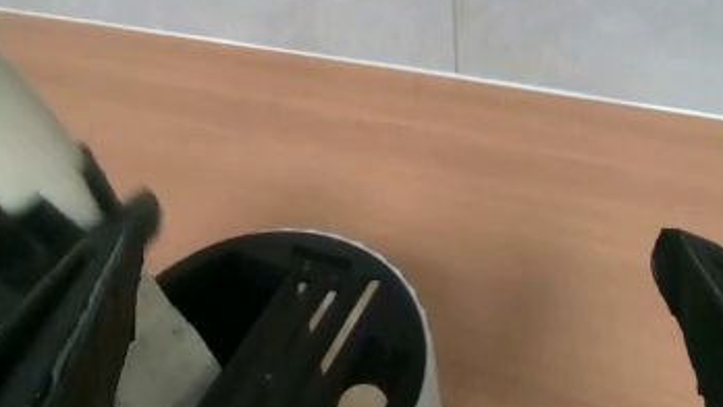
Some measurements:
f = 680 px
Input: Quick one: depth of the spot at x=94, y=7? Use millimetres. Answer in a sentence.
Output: The z-distance from the camera to the spot at x=94, y=7 is 958 millimetres.
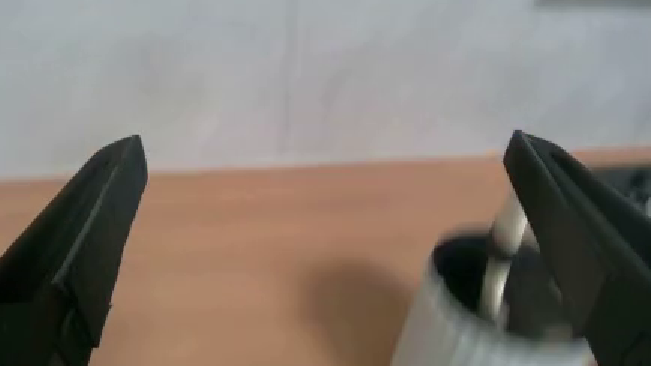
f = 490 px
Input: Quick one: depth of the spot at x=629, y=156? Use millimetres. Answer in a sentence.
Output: The z-distance from the camera to the spot at x=629, y=156 is 1118 millimetres.
